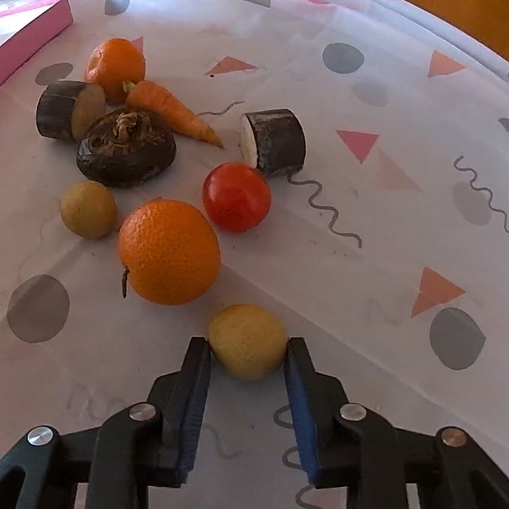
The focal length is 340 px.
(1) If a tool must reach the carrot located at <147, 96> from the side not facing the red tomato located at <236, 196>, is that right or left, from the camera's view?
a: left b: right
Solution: a
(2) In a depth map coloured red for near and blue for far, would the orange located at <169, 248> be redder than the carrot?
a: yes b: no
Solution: a
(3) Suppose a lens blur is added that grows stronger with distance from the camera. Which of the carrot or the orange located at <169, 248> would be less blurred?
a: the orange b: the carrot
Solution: a
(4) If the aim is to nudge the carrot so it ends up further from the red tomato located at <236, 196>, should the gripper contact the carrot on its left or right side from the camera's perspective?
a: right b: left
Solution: a
